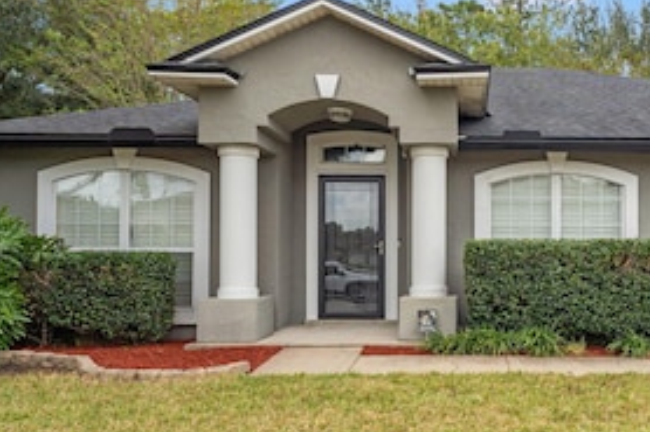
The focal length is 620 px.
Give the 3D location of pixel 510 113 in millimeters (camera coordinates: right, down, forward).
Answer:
(3216, -1774, 10243)

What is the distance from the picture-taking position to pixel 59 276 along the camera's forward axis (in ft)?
30.2

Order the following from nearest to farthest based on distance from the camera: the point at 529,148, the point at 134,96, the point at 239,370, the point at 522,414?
the point at 522,414
the point at 239,370
the point at 529,148
the point at 134,96

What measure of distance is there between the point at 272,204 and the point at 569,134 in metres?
4.68

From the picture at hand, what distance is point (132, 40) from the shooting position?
20.4 meters

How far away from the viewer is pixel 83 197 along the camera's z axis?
11021 mm

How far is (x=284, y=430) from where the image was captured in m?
4.82

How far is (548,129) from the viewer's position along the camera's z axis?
923cm

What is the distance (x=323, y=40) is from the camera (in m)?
9.03

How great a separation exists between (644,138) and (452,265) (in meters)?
3.54

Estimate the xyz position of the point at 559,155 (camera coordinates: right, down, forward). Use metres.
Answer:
(3.65, -0.96, 9.07)

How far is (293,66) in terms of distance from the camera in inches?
359

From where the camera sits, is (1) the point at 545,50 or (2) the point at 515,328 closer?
(2) the point at 515,328

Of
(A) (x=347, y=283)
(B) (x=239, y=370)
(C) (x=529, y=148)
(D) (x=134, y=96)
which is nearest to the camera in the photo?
(B) (x=239, y=370)

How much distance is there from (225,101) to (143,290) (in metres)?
2.82

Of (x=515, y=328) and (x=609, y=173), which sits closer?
(x=515, y=328)

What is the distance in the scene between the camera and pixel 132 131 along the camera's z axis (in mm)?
10399

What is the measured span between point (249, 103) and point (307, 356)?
3.64m

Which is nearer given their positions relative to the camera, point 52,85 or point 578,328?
point 578,328

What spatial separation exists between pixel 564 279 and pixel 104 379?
17.5 feet

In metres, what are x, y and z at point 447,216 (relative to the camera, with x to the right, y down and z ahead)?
(1.99, 0.00, 9.61)

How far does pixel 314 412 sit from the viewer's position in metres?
5.29

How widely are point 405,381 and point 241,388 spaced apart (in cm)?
157
